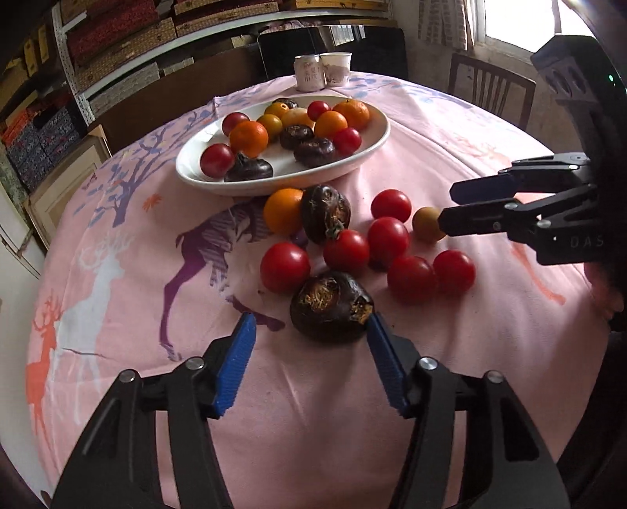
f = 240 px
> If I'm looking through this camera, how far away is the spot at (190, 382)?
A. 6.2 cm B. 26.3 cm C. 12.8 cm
A.
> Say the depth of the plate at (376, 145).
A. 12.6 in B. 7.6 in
B.
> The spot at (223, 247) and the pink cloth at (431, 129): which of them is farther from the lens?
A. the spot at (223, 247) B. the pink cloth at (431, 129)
B.
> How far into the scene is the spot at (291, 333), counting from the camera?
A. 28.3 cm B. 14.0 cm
B.
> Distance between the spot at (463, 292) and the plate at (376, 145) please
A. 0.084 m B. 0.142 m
B.
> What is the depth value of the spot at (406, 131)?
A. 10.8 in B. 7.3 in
A.
